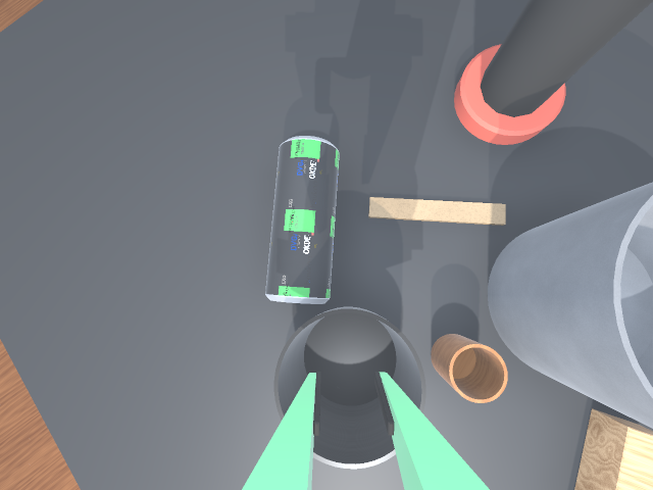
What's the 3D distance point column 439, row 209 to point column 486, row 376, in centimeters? around 14 cm
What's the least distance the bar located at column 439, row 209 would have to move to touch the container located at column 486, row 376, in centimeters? around 10 cm
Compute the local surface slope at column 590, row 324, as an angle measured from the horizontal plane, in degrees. around 89°
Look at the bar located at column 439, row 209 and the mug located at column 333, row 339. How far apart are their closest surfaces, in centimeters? around 8 cm
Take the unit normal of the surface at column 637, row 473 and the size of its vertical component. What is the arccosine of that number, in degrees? around 0°
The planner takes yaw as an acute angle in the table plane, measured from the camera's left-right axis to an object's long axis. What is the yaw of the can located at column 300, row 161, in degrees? around 86°
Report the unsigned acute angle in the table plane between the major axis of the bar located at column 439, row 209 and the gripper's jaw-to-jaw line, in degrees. around 5°
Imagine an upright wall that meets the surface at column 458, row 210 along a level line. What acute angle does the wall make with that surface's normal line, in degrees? around 0°
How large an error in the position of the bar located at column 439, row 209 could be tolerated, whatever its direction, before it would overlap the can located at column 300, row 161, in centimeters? around 3 cm
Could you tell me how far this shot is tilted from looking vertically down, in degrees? around 9°
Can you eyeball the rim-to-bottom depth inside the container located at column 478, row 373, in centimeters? around 5 cm
